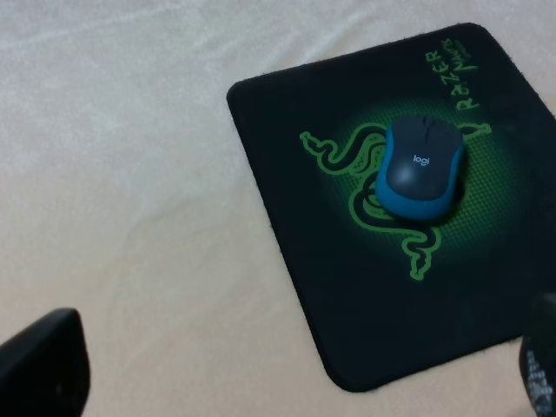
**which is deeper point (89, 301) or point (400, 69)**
point (400, 69)

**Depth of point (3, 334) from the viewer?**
0.354 meters

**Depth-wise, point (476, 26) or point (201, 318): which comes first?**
point (201, 318)

